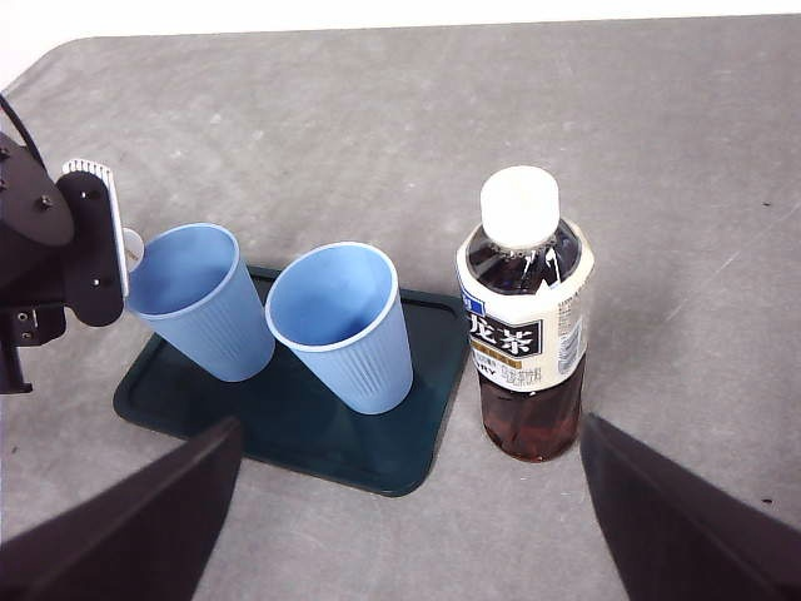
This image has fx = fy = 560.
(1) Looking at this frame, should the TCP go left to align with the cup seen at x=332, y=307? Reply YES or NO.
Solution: YES
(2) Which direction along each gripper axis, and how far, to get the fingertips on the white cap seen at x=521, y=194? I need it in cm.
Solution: 4.3 to the right, then 3.0 up, then 11.9 forward
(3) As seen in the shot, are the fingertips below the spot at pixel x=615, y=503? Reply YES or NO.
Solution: NO
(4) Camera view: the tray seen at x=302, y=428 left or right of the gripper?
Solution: left
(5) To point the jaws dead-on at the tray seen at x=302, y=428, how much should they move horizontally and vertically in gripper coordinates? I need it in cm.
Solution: 7.9 to the left, then 16.4 down
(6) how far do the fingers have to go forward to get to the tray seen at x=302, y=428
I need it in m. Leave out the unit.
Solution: 0.243
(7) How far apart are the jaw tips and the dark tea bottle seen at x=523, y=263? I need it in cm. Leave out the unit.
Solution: 12.7
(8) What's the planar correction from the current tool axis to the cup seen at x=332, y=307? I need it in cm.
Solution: 5.5 to the left, then 7.7 down
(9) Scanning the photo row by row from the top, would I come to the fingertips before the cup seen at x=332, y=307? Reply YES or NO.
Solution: NO
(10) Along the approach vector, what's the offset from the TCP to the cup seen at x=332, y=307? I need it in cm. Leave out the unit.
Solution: 26.2
